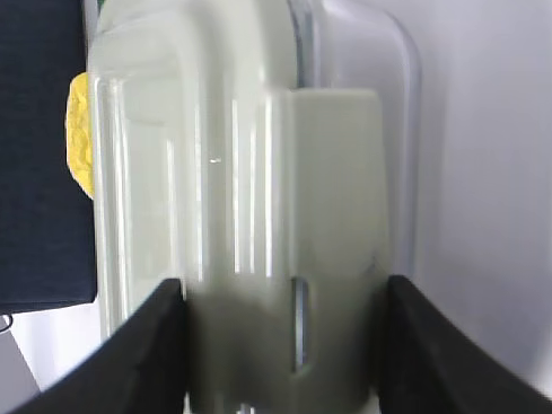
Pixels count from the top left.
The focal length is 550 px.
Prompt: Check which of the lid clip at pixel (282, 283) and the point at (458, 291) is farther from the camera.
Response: the point at (458, 291)

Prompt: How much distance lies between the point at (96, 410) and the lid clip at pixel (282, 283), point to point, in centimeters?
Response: 3.2 cm

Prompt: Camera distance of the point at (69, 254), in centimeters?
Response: 36.5 cm

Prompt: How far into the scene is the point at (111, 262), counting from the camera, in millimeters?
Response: 154 mm

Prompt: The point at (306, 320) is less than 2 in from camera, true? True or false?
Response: false

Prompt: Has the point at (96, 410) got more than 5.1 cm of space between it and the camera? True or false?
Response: true

